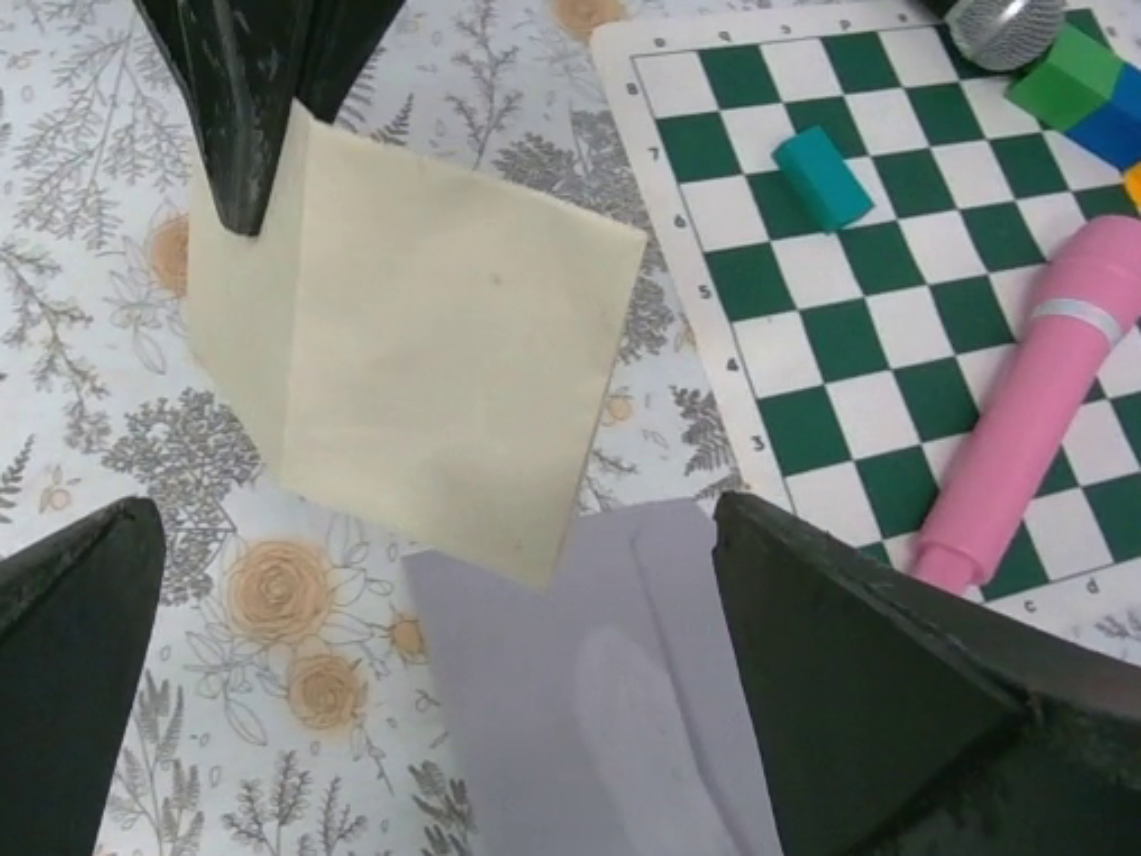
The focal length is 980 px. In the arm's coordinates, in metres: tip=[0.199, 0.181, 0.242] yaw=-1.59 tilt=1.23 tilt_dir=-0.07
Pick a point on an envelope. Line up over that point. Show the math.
Envelope: at (400, 324)
Spot straight below the gripper: (338, 660)
Gap right in the image ≈ -0.003 m
Gap up in the image ≈ 0.044 m
Image right, in the arm's axes = (cos(yaw), sin(yaw)) = (cos(-1.59), sin(-1.59)) = (-0.019, -1.000)
Image up, in the arm's axes = (-sin(yaw), cos(yaw)) = (1.000, -0.019)
Move = gap right · image right + gap up · image up = -0.003 · (-0.019, -1.000) + 0.044 · (1.000, -0.019) = (0.044, 0.002) m
New position = tip + move = (0.199, 0.181) + (0.044, 0.002) = (0.243, 0.183) m
Distance to move = √(0.044² + 0.002²) = 0.044 m
Lined up already (within 0.02 m)? 0.044 ≥ 0.02, so no
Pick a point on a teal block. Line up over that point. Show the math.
Teal block: at (811, 162)
Spot straight below the gripper: (338, 660)
Gap right in the image ≈ 0.218 m
Gap up in the image ≈ 0.234 m
Image right, in the arm's axes = (cos(yaw), sin(yaw)) = (cos(-1.59), sin(-1.59)) = (-0.019, -1.000)
Image up, in the arm's axes = (-sin(yaw), cos(yaw)) = (1.000, -0.019)
Move = gap right · image right + gap up · image up = 0.218 · (-0.019, -1.000) + 0.234 · (1.000, -0.019) = (0.230, -0.222) m
New position = tip + move = (0.199, 0.181) + (0.230, -0.222) = (0.429, -0.041) m
Distance to move = √(0.230² + (-0.222)²) = 0.320 m
Lined up already (within 0.02 m)? 0.320 ≥ 0.02, so no
